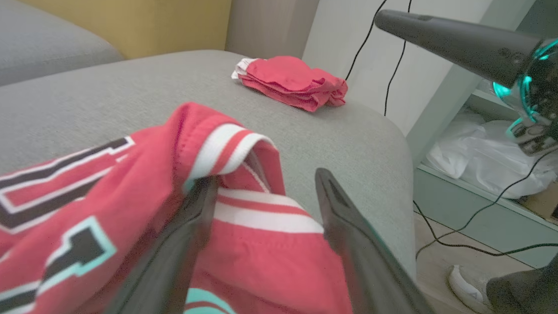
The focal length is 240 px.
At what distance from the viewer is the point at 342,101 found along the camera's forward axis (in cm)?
43.5

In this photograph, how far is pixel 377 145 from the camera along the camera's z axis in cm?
36.8

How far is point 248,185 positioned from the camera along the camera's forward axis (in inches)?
4.29

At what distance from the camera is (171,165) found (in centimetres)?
8.1

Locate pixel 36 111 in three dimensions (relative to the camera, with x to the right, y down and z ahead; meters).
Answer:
(-0.236, -0.044, 0.217)

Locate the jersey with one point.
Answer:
(46, 208)

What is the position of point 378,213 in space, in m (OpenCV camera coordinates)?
(0.101, 0.058, 0.251)

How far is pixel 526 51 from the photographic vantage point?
123 mm

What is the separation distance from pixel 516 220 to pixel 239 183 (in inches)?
42.57

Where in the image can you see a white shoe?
(470,282)

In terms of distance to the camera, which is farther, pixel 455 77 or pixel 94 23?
pixel 455 77

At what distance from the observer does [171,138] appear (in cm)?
8.5

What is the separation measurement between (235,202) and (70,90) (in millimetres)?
285

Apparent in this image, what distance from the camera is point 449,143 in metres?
0.837

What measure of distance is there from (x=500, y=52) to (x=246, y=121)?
23.2 centimetres

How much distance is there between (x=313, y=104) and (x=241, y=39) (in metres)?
0.537

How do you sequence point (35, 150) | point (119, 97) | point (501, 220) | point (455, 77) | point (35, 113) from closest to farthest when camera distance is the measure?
1. point (35, 150)
2. point (35, 113)
3. point (119, 97)
4. point (455, 77)
5. point (501, 220)

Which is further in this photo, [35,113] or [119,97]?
[119,97]

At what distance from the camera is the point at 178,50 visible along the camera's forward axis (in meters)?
0.614
